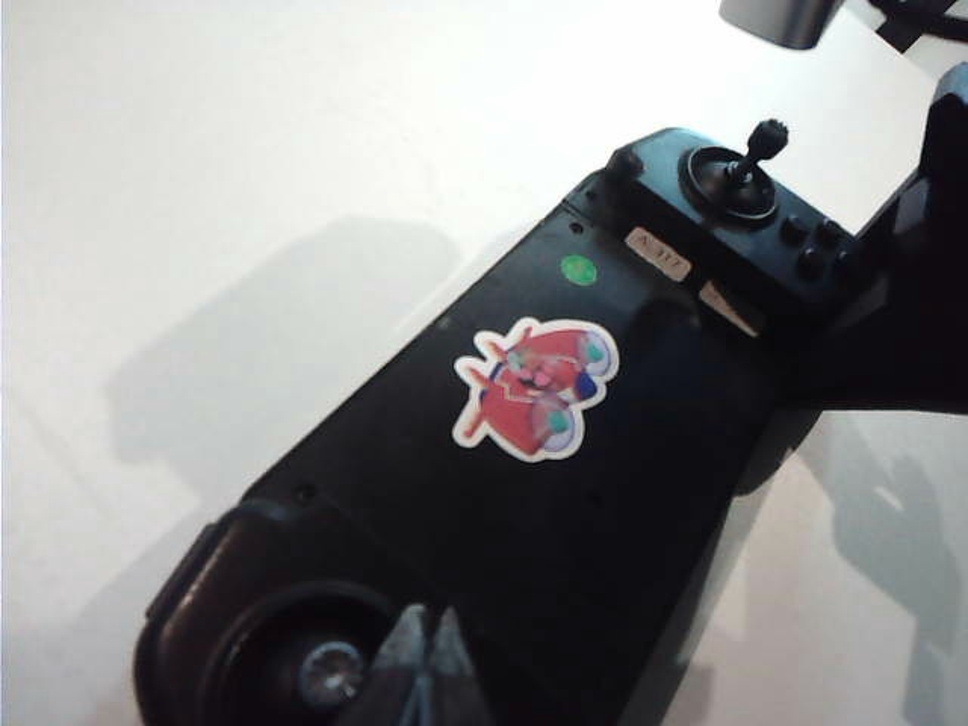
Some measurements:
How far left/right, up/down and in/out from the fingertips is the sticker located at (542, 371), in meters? Right by 0.019 meters, up by 0.002 meters and forward by 0.073 meters.
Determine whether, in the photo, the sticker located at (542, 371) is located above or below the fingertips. Above.
